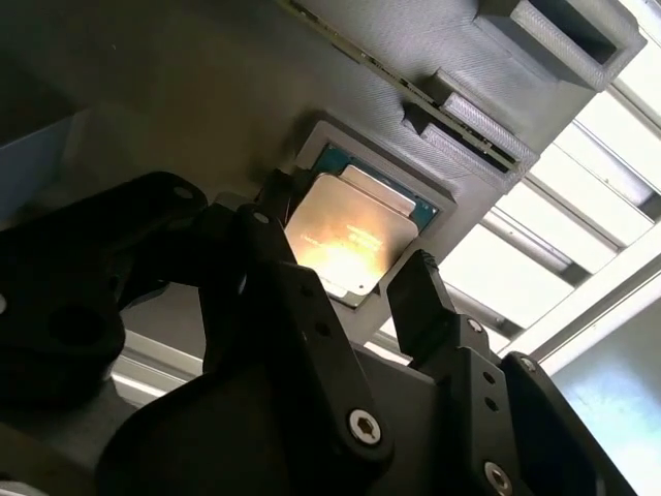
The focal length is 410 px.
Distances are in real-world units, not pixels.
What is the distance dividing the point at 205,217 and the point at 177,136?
0.165 ft

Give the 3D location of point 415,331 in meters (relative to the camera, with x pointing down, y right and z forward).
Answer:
(0.026, 0.027, 0.126)

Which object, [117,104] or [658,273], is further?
[658,273]

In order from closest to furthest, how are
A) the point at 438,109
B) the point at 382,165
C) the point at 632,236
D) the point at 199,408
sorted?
the point at 199,408 < the point at 438,109 < the point at 382,165 < the point at 632,236

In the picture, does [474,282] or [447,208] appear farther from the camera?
[474,282]

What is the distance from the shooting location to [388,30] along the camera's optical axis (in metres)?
0.12

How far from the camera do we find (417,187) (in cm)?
14.2

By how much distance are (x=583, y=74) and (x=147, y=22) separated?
0.13 meters

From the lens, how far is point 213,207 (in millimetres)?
112

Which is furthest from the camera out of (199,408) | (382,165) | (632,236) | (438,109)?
(632,236)

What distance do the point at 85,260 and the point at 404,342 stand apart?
9.2 centimetres

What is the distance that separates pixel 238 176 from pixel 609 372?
22.9 cm

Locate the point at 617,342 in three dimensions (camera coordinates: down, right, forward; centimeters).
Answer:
(5.1, 15.3, 21.5)

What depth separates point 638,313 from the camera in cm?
20.6

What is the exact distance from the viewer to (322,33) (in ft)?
0.40

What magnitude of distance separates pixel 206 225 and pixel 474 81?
3.77 inches

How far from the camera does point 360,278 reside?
15.5cm

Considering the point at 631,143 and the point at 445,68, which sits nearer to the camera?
the point at 445,68

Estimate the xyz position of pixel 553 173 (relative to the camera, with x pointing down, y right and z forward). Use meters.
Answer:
(-0.029, 0.086, 0.157)

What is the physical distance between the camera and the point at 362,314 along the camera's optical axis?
0.18 m

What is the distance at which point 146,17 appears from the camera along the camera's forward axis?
12.2cm

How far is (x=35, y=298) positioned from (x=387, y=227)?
0.349 feet

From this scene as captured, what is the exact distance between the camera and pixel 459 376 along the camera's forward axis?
90mm
